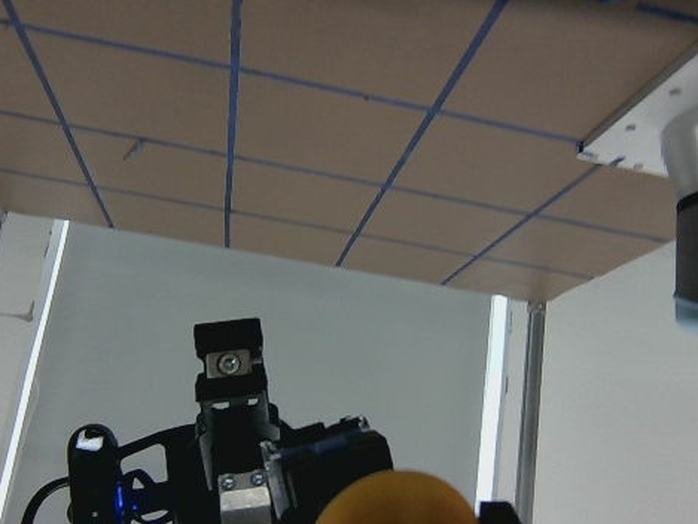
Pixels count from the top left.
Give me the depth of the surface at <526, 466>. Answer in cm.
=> It's about 149.7 centimetres away.
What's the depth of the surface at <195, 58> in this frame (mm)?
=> I'd estimate 789 millimetres.
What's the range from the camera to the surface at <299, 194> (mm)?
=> Looks like 1138 millimetres.
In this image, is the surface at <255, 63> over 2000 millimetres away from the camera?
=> No.
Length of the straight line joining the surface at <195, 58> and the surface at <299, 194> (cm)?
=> Roughly 38.0 centimetres.
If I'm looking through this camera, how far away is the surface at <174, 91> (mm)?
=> Around 864 millimetres.
